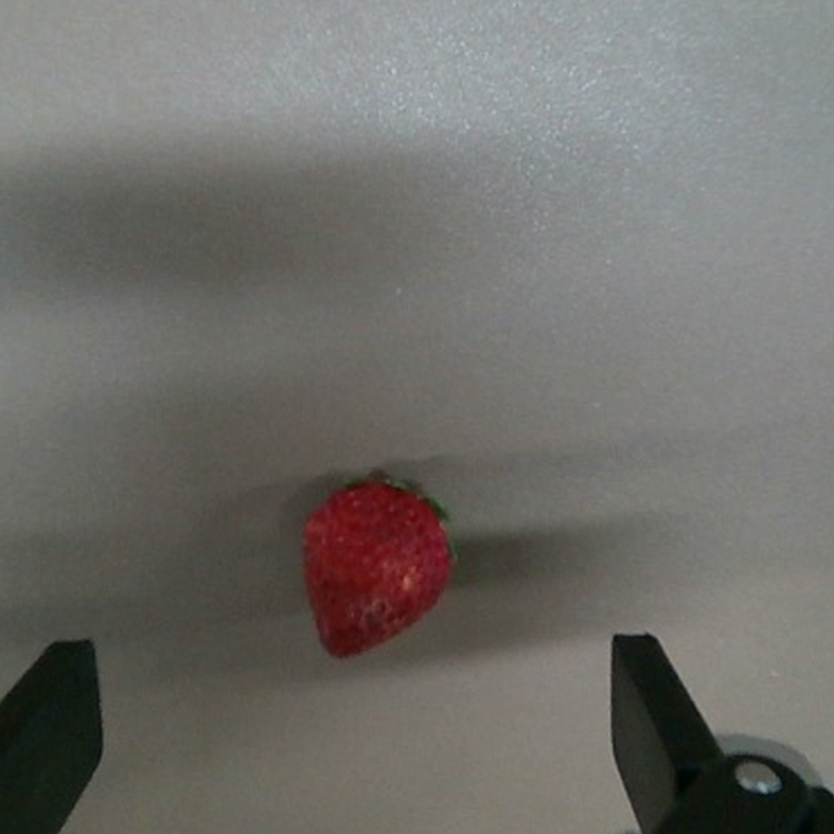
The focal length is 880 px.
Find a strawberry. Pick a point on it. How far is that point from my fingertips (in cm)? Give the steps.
Where the fingertips would meet: pixel (356, 652), depth ≈ 16.4 cm
Strawberry: pixel (375, 544), depth ≈ 17.3 cm
Forward = object depth - fingertip depth = 17.3 - 16.4 = 0.9 cm
Right of the fingertips ≈ 0.3 cm
Down from the fingertips ≈ -1.8 cm
Straight-line distance = √(forward² + right² + down²) = √(0.9² + 0.3² + (-1.8)²) = 2.0 cm
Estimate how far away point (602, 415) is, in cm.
19.0
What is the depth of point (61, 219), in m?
0.175
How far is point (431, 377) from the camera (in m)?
0.186
